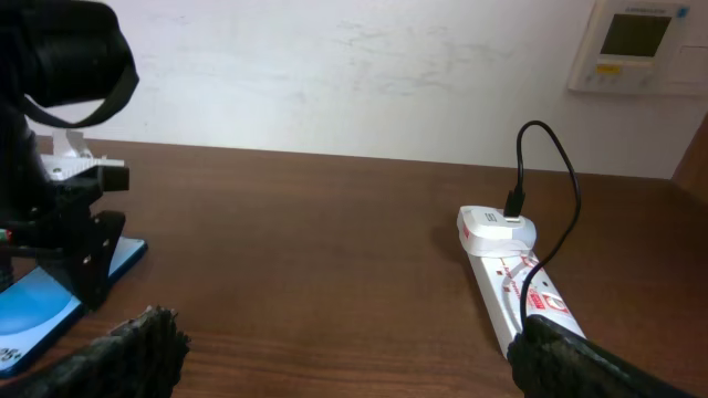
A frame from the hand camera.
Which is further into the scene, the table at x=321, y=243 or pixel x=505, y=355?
The table at x=321, y=243
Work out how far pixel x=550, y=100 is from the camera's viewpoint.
About 57.6 cm
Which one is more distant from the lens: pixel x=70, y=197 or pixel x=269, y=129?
Pixel x=269, y=129
